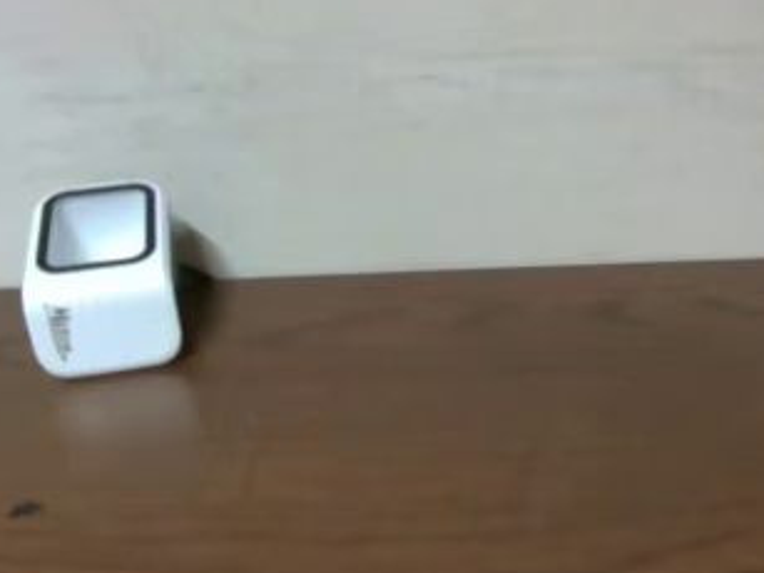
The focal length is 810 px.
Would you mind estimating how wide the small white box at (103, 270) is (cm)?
It's about 8.7 cm across.
